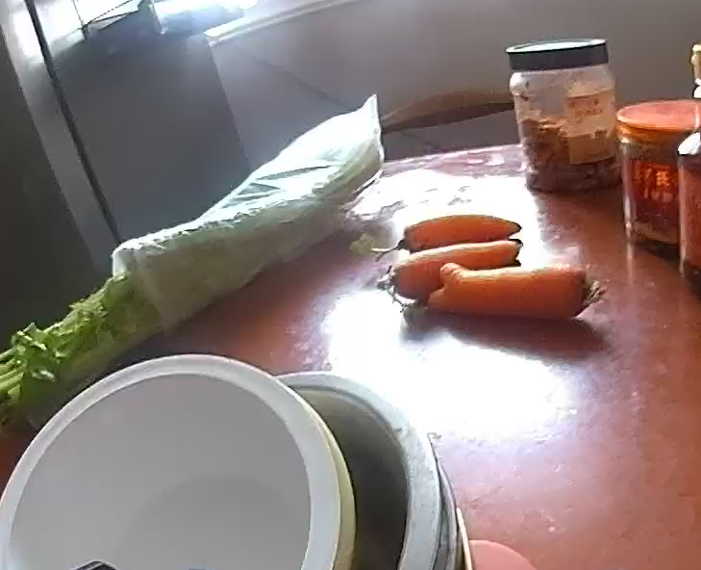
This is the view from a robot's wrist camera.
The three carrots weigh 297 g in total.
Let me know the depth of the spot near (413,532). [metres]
0.128 m, roughly.

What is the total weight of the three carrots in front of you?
The three carrots weigh 297 g in total.

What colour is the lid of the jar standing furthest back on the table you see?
Dark, nearly black

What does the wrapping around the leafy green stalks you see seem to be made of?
It seems to be made of thin, translucent plastic.

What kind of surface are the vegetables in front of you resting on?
They are resting on a shiny, reddish-brown tabletop.

